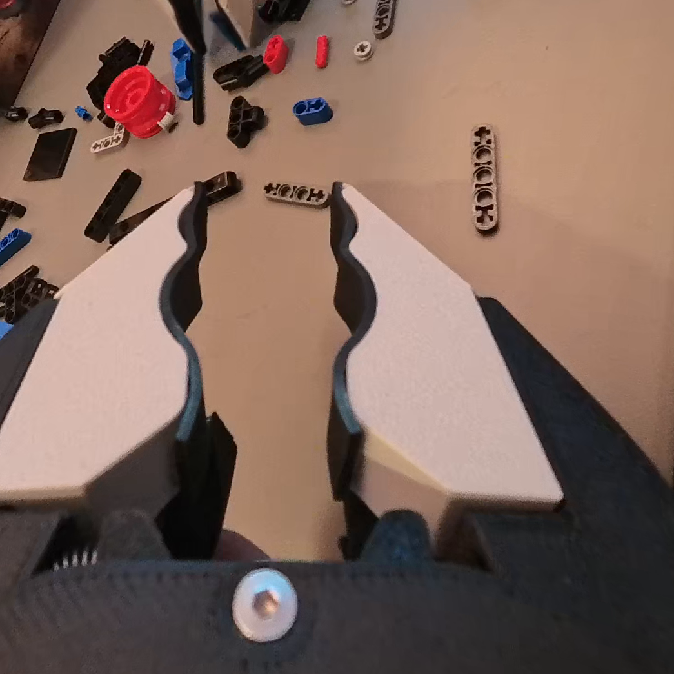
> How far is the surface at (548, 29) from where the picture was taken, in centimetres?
about 17.7 centimetres
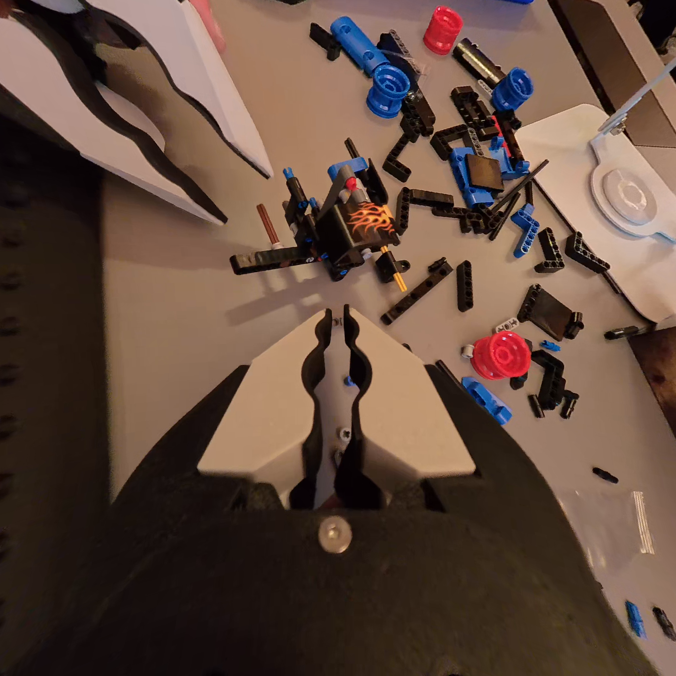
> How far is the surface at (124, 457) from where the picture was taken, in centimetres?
about 13.9 centimetres
